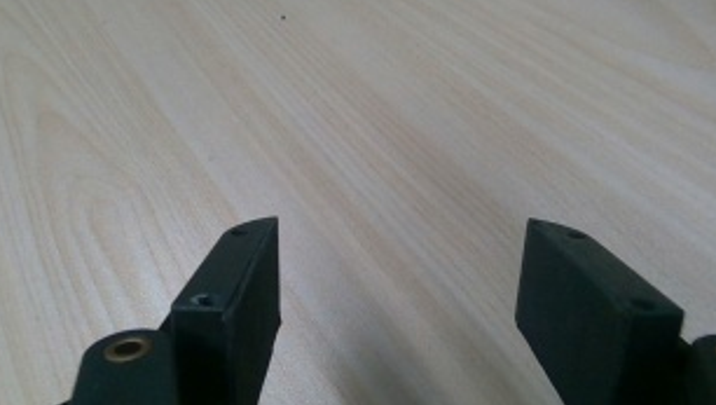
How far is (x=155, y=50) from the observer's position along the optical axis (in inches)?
7.54

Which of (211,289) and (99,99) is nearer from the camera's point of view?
(211,289)

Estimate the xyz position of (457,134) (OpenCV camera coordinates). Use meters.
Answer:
(0.029, -0.020, 0.151)

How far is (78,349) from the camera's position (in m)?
0.139

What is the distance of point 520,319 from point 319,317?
1.97 inches

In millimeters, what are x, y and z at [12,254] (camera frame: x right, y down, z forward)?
(-110, 16, 159)

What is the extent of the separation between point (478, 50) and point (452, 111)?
25mm

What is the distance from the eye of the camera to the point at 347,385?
12.3 cm

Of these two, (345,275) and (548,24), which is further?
(548,24)

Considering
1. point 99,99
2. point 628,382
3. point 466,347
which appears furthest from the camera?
point 99,99

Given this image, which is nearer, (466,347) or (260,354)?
(260,354)

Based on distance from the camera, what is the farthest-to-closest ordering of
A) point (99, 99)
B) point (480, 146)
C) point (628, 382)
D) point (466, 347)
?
point (99, 99) → point (480, 146) → point (466, 347) → point (628, 382)

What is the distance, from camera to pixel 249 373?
0.076 metres

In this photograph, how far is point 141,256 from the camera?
0.150m

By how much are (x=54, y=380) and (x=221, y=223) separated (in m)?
0.062

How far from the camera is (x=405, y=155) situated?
150 millimetres

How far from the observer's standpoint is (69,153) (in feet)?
0.575

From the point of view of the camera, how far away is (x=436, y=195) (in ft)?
0.468

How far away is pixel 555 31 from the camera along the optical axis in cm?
16.2

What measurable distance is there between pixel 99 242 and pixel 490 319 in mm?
118

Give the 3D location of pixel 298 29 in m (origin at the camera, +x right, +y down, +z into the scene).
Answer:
(-0.021, -0.062, 0.183)

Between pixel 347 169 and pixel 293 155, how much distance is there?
0.018m
